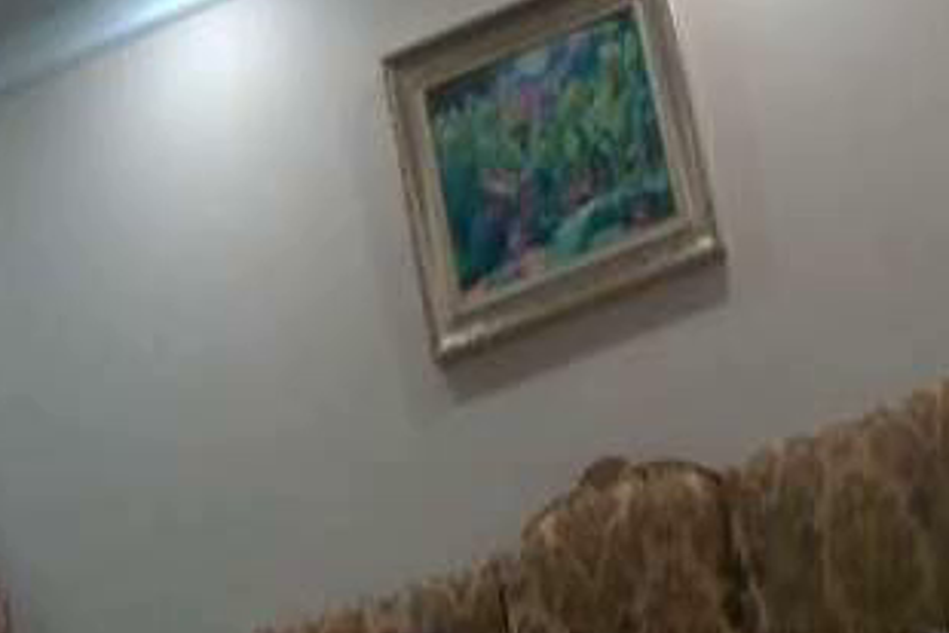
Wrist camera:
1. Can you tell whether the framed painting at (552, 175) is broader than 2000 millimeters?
No
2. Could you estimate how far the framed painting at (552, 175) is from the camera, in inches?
108.2 inches
